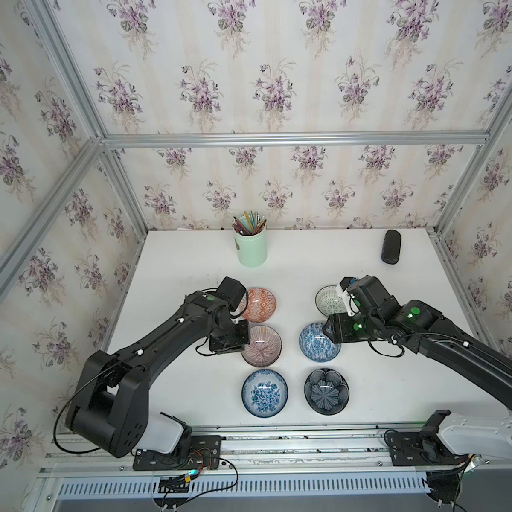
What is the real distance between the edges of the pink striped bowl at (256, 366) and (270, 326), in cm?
11.4
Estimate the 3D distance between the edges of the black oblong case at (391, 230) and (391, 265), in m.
0.160
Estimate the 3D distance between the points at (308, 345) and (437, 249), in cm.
65.9
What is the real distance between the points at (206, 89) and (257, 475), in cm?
101.0
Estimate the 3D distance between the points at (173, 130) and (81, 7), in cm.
33.7
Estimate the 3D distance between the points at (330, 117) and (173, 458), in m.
0.975
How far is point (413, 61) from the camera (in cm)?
83.2
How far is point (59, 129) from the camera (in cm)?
81.0
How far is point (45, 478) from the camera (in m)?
0.723
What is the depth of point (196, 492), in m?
0.704
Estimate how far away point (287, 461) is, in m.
0.742
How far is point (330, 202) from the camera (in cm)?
118.9
